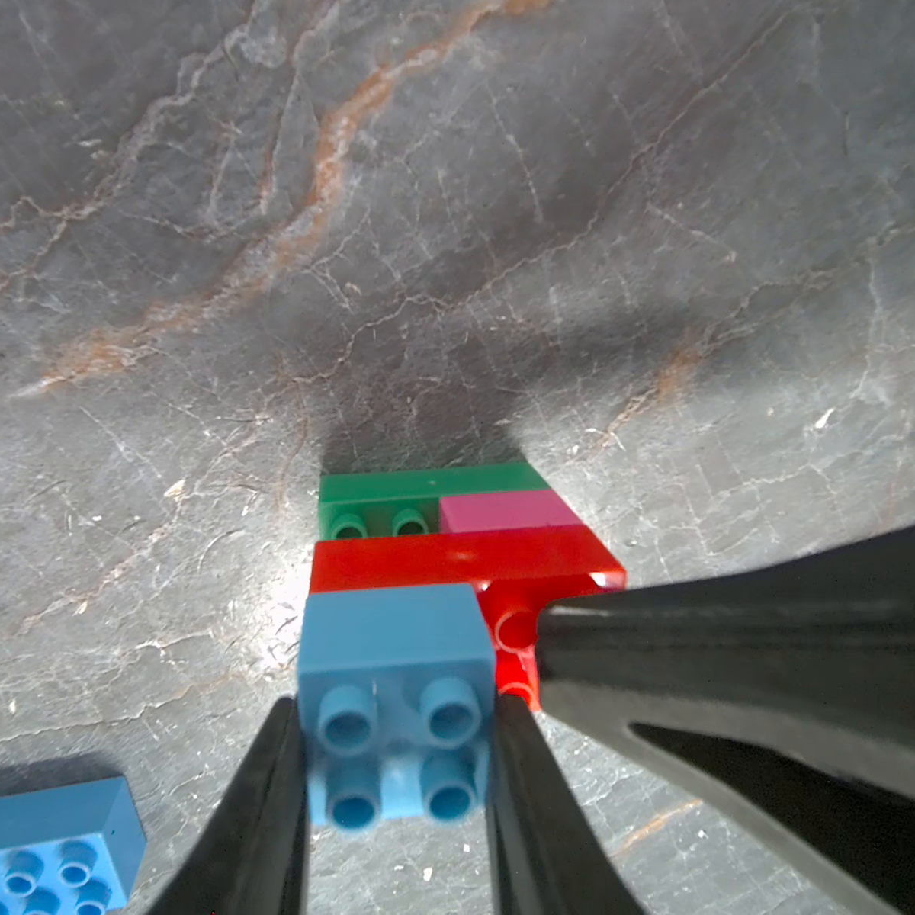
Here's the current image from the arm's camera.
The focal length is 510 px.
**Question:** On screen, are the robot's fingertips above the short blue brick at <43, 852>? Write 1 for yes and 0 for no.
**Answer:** 1.

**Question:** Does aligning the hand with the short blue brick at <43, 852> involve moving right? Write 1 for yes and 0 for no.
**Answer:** 0

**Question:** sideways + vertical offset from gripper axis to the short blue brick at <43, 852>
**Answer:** Move the gripper 108 mm left and 88 mm down.

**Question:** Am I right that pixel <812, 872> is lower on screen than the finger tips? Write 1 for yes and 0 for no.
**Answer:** 1.

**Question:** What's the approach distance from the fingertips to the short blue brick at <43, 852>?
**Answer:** Close to 26 mm.

